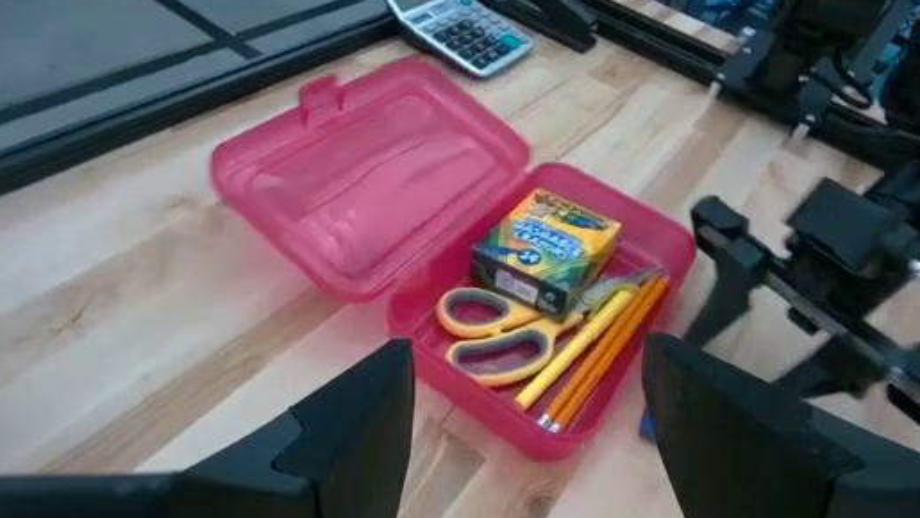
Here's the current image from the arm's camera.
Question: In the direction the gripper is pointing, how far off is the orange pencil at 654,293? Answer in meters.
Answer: 0.291

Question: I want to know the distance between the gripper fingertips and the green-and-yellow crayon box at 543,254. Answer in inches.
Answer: 11.1

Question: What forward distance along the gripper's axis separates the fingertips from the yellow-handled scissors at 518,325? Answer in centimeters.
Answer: 24.6

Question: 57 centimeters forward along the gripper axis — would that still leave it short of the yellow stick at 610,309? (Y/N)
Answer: N

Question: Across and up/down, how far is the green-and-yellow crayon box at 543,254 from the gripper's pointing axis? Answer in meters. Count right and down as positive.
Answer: [0.035, 0.073]

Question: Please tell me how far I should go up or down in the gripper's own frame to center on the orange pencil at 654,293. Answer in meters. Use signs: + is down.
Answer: 0.110

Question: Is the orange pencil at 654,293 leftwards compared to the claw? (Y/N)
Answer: N

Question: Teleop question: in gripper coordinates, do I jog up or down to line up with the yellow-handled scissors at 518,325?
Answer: down

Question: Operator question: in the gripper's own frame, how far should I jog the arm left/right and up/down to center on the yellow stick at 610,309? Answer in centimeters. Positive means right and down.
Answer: [8.0, 11.0]

